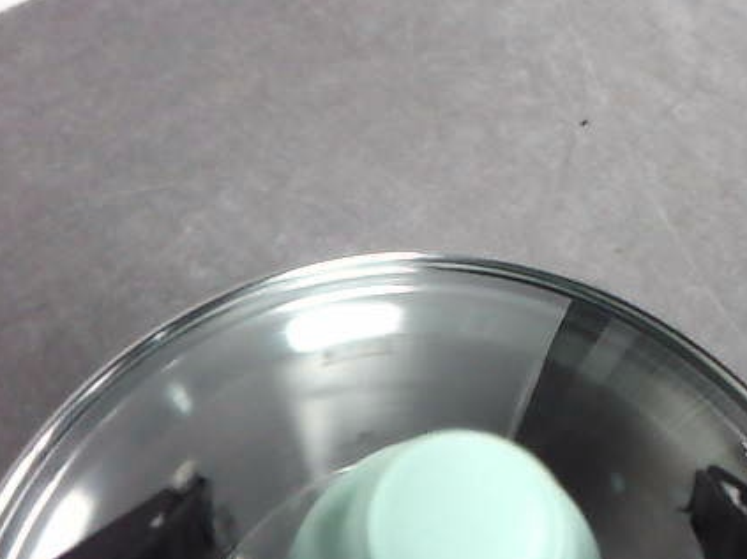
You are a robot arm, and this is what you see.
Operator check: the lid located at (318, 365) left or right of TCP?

left

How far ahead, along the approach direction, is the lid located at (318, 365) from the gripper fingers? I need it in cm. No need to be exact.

6

